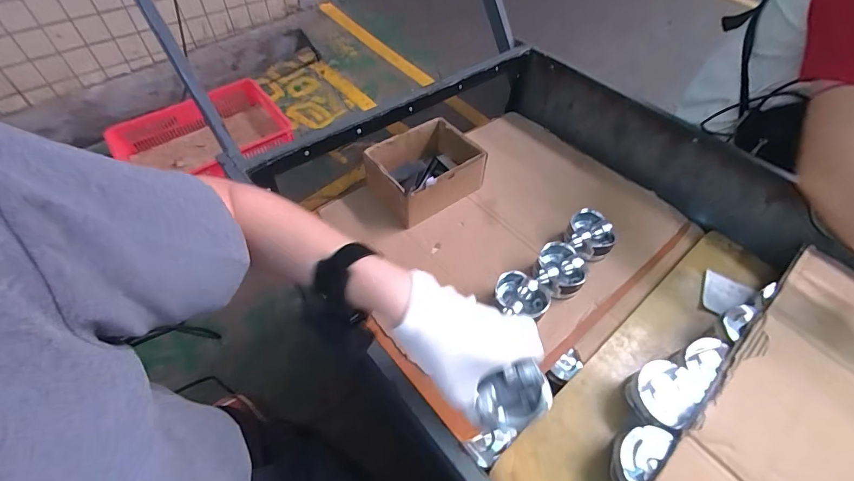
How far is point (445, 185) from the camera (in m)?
0.73
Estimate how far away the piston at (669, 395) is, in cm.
53.4
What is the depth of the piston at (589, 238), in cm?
70.1
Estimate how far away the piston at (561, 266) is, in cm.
65.7
